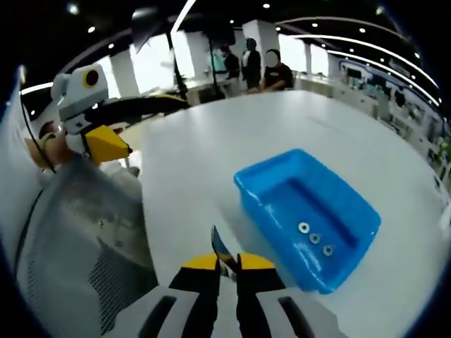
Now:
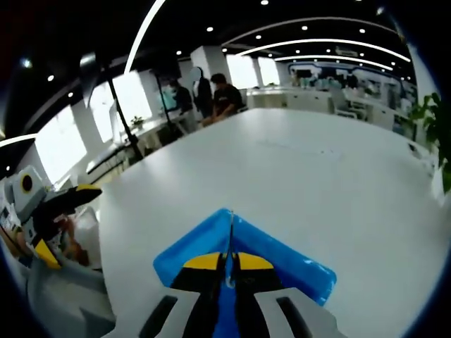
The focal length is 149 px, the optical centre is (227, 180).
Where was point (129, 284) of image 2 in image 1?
[174, 212]
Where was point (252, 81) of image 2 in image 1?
[301, 65]
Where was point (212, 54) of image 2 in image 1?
[265, 30]
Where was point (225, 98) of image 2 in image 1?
[276, 74]
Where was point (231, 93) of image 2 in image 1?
[283, 71]
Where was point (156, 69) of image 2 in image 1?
[207, 32]
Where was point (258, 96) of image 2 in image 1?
[306, 81]
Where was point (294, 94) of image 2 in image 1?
[342, 90]
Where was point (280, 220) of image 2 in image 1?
hidden
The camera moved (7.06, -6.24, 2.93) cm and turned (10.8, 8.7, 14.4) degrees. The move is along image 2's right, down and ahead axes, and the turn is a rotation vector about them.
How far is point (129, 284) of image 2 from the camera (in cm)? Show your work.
Same point in image 1: (174, 212)
Lens distortion: too large to triangulate
Estimated depth ≈ 16.3 cm
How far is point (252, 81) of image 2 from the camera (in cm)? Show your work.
Same point in image 1: (301, 65)
Lens distortion: too large to triangulate
Estimated depth ≈ 477.5 cm
